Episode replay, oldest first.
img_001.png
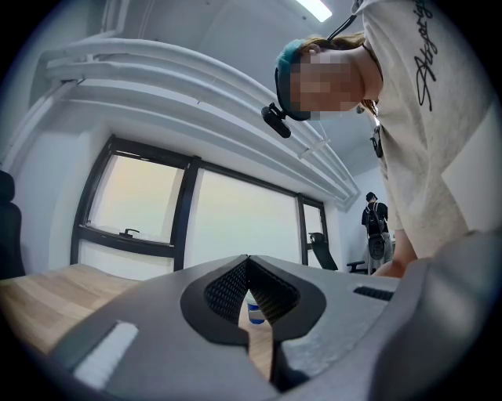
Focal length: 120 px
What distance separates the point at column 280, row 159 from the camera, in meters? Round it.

1.4

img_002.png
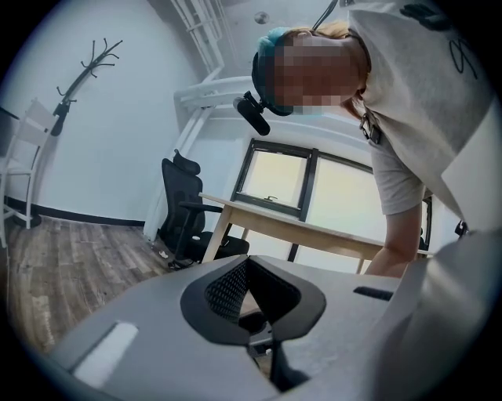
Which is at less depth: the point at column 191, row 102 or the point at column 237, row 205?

point at column 237, row 205

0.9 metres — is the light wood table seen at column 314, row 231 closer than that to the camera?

yes

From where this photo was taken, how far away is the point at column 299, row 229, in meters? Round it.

0.4

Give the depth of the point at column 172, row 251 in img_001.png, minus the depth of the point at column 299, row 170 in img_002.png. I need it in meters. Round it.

-0.7

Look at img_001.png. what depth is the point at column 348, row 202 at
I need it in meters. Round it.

2.6

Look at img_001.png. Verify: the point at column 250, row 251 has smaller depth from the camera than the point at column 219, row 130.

no

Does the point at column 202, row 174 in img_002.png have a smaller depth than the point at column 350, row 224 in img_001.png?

yes

